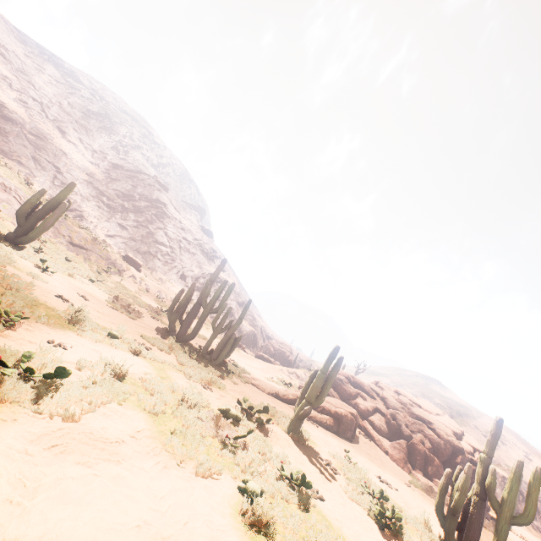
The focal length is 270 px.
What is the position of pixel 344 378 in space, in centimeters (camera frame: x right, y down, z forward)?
(594, 866, 2173)

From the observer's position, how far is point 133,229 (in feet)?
144

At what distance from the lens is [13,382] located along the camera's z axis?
363 cm

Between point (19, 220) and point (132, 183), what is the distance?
154ft

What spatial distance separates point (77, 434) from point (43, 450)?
55 centimetres

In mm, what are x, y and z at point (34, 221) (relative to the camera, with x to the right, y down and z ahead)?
(-11669, -2442, 13359)

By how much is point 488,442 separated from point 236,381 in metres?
9.60

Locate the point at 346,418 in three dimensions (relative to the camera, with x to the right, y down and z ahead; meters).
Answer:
(4.20, 8.24, 15.02)

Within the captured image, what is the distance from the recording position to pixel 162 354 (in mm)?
9984

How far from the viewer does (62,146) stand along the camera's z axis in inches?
1784

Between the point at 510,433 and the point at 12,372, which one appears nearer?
the point at 12,372

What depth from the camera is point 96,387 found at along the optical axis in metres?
4.89

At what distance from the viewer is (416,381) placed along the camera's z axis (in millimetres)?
76125

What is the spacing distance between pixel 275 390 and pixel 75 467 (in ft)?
43.1

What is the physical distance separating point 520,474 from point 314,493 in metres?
5.81

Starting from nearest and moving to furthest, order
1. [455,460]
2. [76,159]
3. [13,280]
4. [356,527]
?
[356,527] → [13,280] → [455,460] → [76,159]

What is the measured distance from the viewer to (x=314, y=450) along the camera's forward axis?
30.9ft

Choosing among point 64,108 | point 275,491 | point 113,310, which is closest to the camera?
point 275,491

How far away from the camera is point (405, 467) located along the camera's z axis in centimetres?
1591

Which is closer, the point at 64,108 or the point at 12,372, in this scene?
the point at 12,372

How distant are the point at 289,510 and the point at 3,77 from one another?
70973mm

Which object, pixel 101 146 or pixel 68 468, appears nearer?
pixel 68 468

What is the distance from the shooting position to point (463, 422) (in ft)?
197
